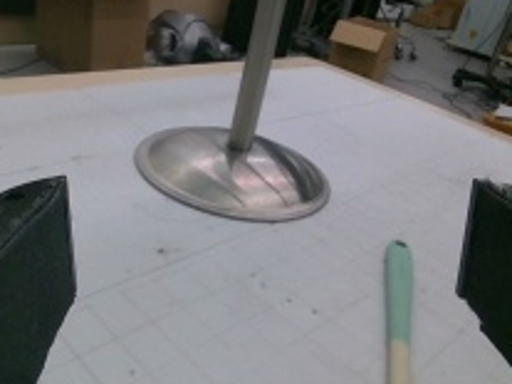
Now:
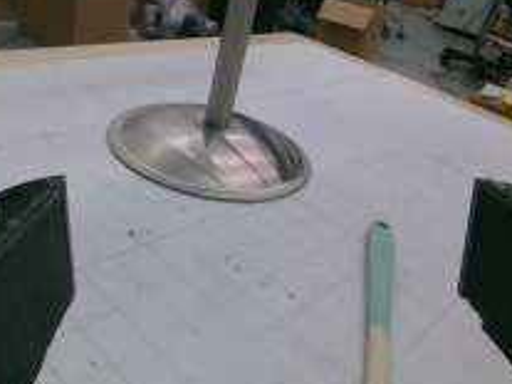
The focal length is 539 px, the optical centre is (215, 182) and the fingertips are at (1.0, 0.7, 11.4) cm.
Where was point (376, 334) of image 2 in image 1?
[397, 348]
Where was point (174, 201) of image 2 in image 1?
[200, 221]
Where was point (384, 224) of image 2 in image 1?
[403, 243]
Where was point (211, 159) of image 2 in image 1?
[234, 181]
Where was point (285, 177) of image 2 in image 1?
[305, 198]
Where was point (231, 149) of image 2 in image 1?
[253, 171]
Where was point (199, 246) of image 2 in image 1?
[225, 263]
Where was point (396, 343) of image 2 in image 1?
[417, 356]
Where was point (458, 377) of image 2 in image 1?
out of view
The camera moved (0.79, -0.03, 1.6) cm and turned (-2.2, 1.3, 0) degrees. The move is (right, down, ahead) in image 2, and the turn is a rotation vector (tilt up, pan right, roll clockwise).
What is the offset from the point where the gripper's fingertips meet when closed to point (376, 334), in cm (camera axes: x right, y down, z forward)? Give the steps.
In image 1: (397, 348)
Lens distortion: small
Without the rotation = (397, 348) rotated by (2.2, -1.3, 0) degrees = (382, 324)
Parallax in y = 324 - 334 = -10 px
Pixels from centre = 324 - 182 = 142 px
Depth = (focal length · move down - pixels from centre · move ahead) / parallax = (539 · (-0.03) - 142 · 1.6) / (-10) = (-16.17 - 227.2) / (-10) = -243.37 / (-10) = 24.3 cm
Right of the camera = (x - centre x) · depth / focal length = (376 - 215) · 24.3 / 539 = 7.3 cm
Down from the camera = (y - centre y) · depth / focal length = (334 - 182) · 24.3 / 539 = 6.9 cm
Offset = (right, down, depth) - fingertips = (7.3, 6.9, 24.3) - (1.0, 0.7, 11.4) = (6.3, 6.2, 12.9) cm
Would the fingertips close on that exact spot? no
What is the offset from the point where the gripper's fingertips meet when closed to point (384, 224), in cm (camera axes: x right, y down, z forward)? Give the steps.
In image 1: (403, 243)
Lens distortion: small
Without the rotation = (403, 243) rotated by (2.2, -1.3, 0) degrees = (389, 222)
Parallax in x = 389 - 384 = 5 px, too small to triangulate
Depth by eye ≈ 33.9 cm
Right of the camera = (x - centre x) · depth / focal length = (384 - 215) · 33.9 / 539 = 10.6 cm
Down from the camera = (y - centre y) · depth / focal length = (224 - 182) · 33.9 / 539 = 2.6 cm
Offset = (right, down, depth) - fingertips = (10.6, 2.6, 33.9) - (1.0, 0.7, 11.4) = (9.6, 1.9, 22.5) cm
Would the fingertips close on that exact spot? no
